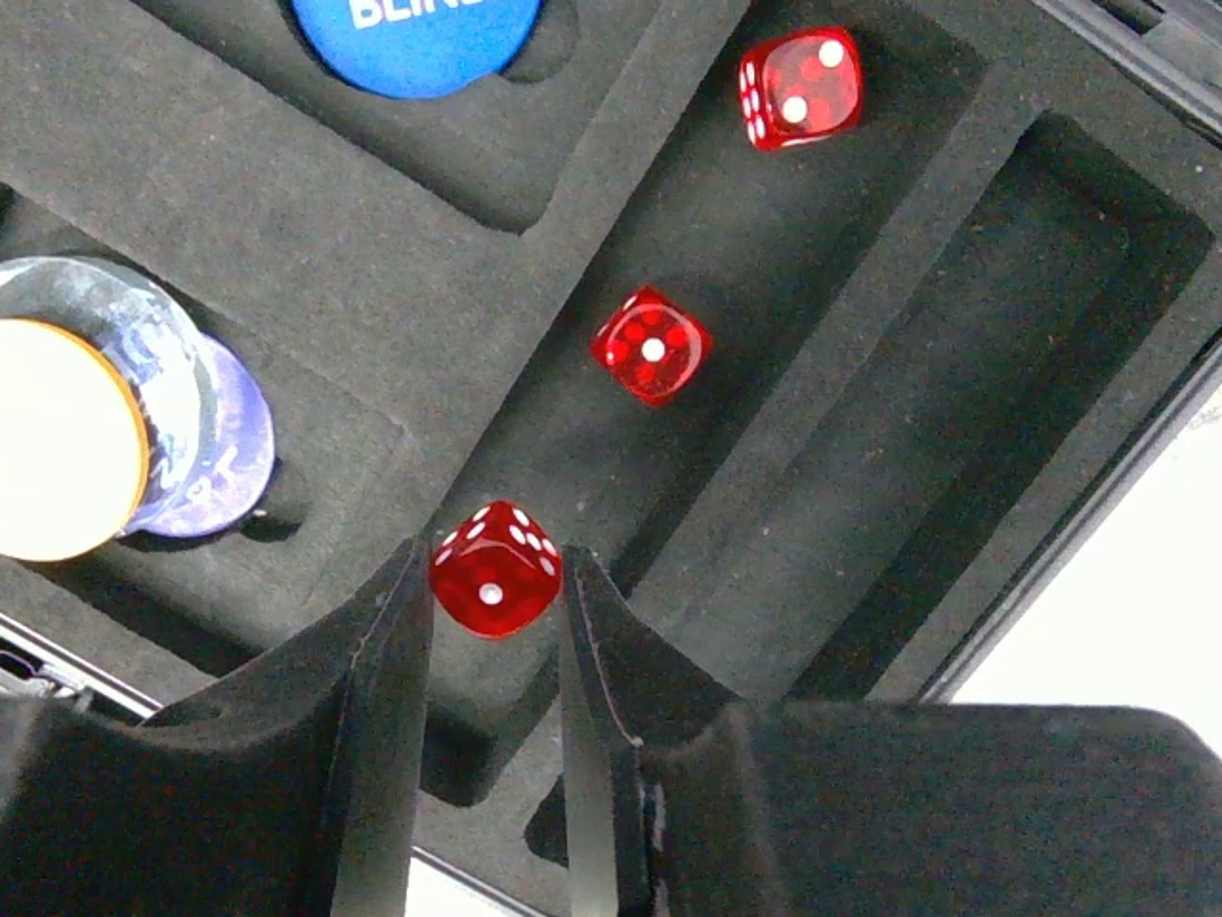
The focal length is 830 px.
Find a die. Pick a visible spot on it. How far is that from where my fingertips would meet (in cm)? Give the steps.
Where the fingertips would meet: at (496, 559), depth ≈ 14.9 cm
Die: at (493, 564), depth ≈ 13.9 cm
Ahead = object depth - fingertip depth = 13.9 - 14.9 = -1.0 cm
Right of the fingertips ≈ 0.0 cm
Down from the fingertips ≈ 0.0 cm
Straight-line distance = √(ahead² + right² + down²) = √((-1.0)² + 0.0² + 0.0²) = 1.0 cm
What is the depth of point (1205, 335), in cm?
14.7
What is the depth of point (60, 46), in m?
0.143
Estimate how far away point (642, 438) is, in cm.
17.6
